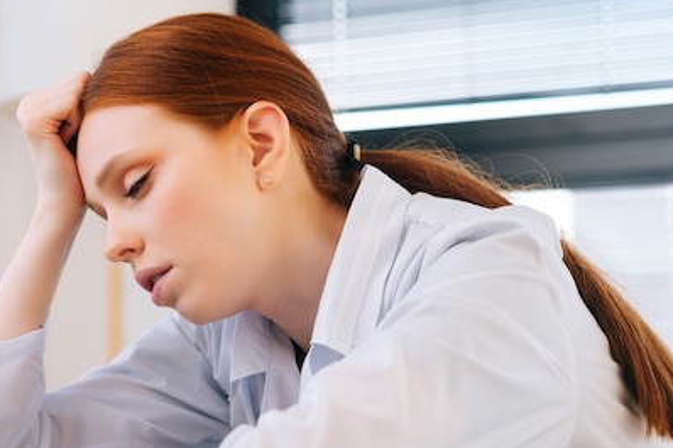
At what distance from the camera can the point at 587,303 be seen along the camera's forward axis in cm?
120

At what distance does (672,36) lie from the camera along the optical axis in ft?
8.22

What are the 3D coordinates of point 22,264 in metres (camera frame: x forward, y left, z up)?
(1.32, 0.32, -0.04)

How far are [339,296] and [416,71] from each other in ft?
5.44

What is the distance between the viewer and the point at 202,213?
1.17m

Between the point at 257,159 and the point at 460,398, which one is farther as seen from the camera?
the point at 257,159

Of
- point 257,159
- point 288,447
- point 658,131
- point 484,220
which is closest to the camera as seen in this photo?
point 288,447

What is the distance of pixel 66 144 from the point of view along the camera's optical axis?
52.6 inches

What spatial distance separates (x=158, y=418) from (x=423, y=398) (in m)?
0.61

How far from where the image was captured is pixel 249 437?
32.2 inches

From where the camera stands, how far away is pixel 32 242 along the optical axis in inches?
52.5

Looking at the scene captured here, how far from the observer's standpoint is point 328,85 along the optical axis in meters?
2.79

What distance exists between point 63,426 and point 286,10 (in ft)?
5.63

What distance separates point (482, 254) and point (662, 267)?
62.4 inches

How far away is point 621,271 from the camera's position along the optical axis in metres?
2.48

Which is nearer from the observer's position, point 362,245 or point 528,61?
point 362,245

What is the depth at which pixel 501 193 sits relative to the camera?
133 centimetres

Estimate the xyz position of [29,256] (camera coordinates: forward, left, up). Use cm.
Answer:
(132, 32, -3)

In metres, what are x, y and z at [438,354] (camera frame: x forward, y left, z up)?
(0.82, -0.07, -0.08)

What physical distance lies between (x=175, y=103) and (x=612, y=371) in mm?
461

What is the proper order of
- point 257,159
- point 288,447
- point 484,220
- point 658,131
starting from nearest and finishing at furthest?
point 288,447 < point 484,220 < point 257,159 < point 658,131

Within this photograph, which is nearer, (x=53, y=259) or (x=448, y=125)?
(x=53, y=259)

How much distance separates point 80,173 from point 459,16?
156cm
